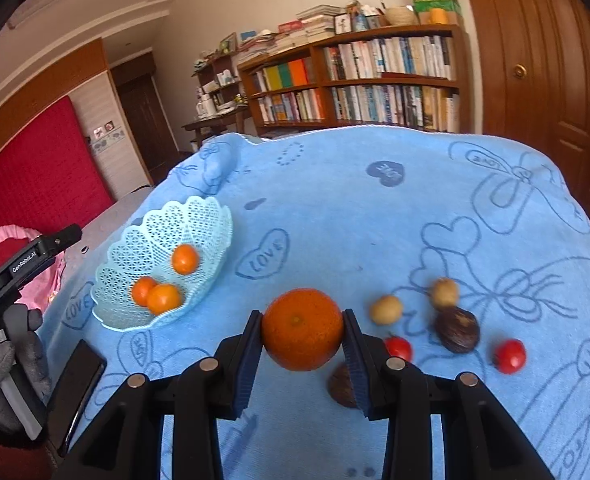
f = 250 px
1. the depth at the spot at (303,71)?
around 136.7 cm
2. If I'm looking through this camera, how far away is the spot at (389,132)?
around 44.3 cm
3. i need the depth for the spot at (100,179)
around 240.4 cm
4. Is the spot at (268,249) further away from the camera than the spot at (183,368)? Write 1 for yes and 0 for no.
1
5. Taking depth into account, what's the distance between the spot at (268,249) and the spot at (189,284)?
around 10.8 cm
6. Between the spot at (183,368) and the spot at (437,166), how far is it?
around 44.7 cm
7. Which one is more in the foreground, the spot at (437,166) or the spot at (189,284)?
the spot at (189,284)
